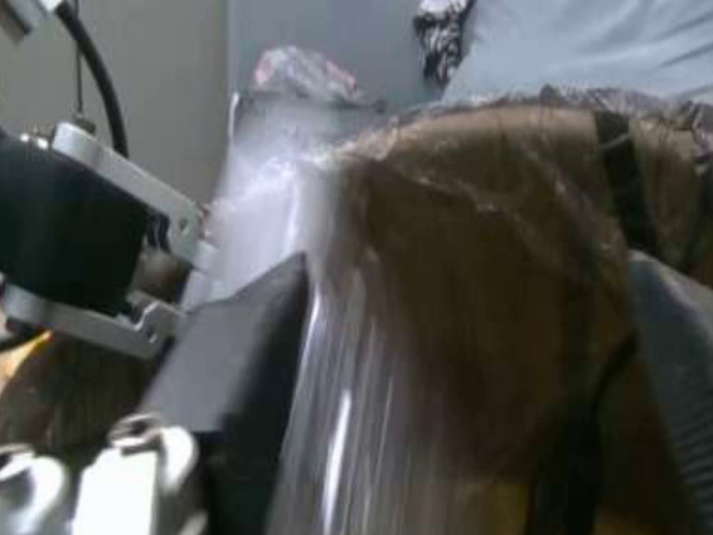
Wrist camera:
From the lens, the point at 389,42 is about 182 cm away.
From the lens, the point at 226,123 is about 192 cm away.
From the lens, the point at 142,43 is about 182 cm away.
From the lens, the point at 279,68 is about 159 cm away.
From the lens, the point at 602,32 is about 107 cm away.
